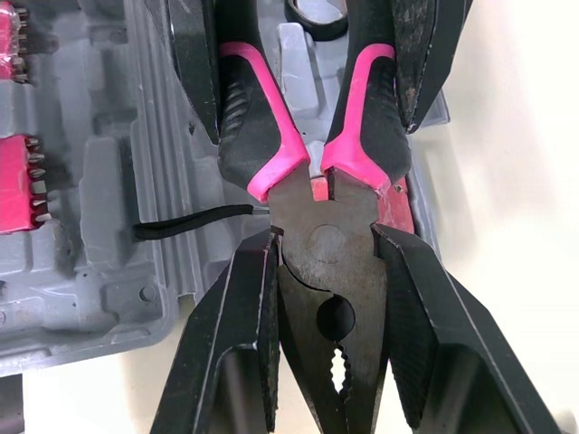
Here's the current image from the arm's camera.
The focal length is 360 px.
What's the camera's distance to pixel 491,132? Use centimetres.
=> It's about 20.5 cm away.
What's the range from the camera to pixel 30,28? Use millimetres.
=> Pixel 30,28 sits about 182 mm away.
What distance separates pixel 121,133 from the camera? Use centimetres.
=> Pixel 121,133 sits about 17.6 cm away.
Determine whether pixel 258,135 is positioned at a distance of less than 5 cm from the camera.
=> Nope.
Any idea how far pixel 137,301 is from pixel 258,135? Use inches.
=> roughly 4.6 in
